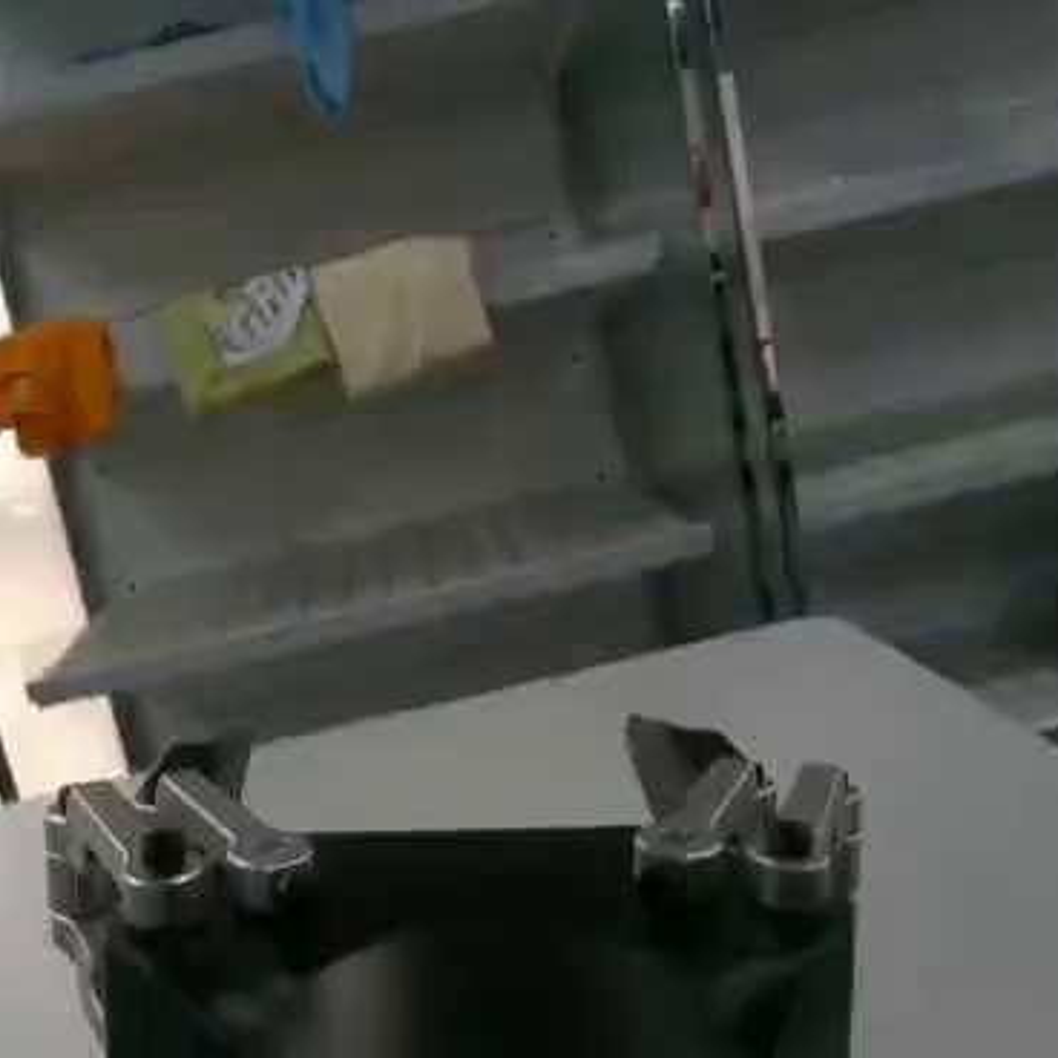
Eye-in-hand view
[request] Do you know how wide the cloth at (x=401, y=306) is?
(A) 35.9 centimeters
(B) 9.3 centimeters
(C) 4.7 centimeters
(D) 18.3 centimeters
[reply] D
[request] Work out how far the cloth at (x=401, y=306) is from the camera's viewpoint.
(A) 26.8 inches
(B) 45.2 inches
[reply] B
